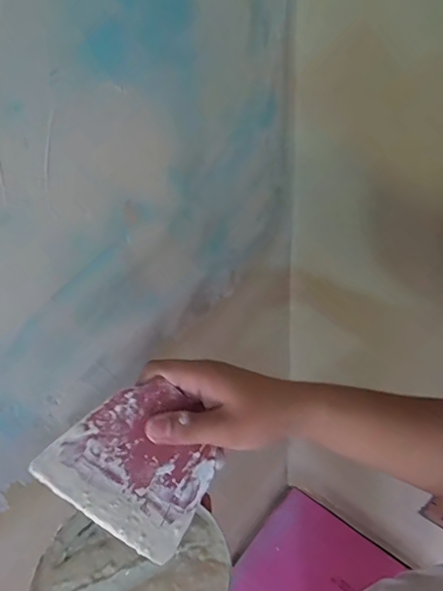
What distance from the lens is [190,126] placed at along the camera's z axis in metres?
0.44

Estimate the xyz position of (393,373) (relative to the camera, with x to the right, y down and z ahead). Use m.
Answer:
(0.280, 0.127, 0.750)

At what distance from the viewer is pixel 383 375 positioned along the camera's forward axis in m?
0.77

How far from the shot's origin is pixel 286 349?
826mm

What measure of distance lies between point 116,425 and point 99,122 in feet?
0.75

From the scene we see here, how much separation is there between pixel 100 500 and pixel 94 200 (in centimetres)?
23.4

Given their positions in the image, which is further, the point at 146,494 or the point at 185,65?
the point at 185,65

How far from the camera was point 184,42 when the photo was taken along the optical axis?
38.6 cm

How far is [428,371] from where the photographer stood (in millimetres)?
714

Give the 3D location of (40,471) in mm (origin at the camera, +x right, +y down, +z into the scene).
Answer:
(-125, 121, 319)

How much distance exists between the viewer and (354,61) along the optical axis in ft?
2.18

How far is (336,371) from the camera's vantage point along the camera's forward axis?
2.647ft

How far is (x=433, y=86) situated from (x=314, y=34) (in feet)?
0.68

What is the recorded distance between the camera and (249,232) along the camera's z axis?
2.078ft

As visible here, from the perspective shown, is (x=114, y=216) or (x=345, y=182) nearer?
(x=114, y=216)

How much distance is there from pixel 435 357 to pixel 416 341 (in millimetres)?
36

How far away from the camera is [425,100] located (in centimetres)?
62.3

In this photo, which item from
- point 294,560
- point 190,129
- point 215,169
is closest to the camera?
point 190,129

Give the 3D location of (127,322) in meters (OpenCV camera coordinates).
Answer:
(-0.100, 0.029, 0.496)

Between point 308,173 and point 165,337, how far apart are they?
0.920ft

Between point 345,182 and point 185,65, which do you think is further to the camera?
point 345,182

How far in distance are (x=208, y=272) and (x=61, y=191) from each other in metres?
0.24

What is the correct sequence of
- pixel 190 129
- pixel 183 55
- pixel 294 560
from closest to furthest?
pixel 183 55, pixel 190 129, pixel 294 560
